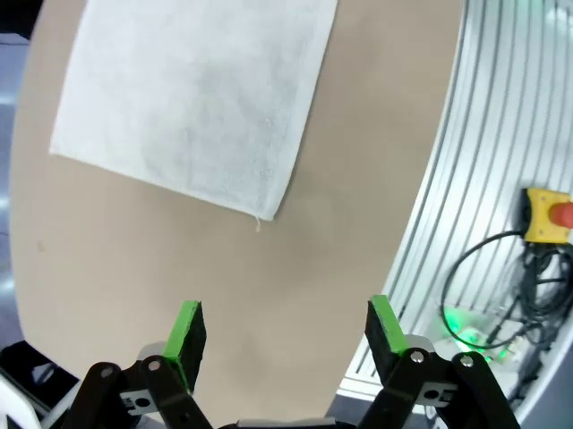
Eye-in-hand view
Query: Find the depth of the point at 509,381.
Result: around 39.2cm
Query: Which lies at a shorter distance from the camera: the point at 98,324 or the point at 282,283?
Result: the point at 282,283
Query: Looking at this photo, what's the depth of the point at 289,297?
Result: around 36.6cm
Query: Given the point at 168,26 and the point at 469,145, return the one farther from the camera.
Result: the point at 469,145
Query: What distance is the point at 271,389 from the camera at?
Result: around 40.4cm
